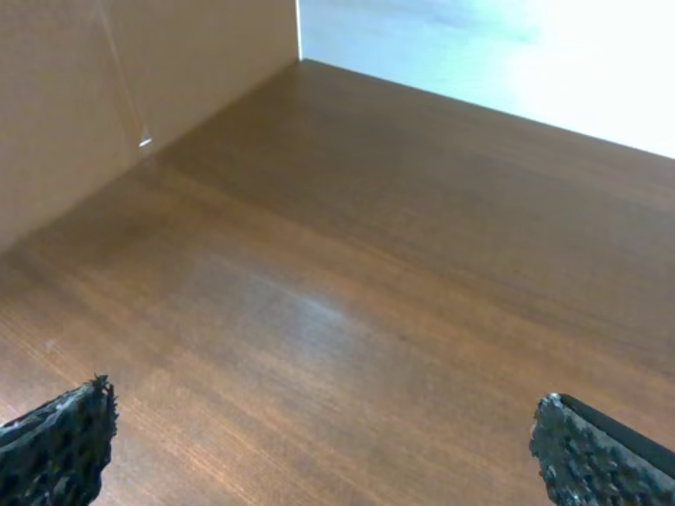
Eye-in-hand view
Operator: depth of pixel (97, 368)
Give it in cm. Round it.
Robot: 41 centimeters.
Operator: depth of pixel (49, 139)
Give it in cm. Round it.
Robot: 52 centimeters.
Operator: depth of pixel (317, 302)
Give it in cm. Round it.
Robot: 47 centimeters.
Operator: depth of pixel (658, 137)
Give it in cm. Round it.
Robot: 69 centimeters.
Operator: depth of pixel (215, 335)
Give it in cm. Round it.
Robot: 44 centimeters.
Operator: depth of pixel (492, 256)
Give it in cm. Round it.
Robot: 53 centimeters.
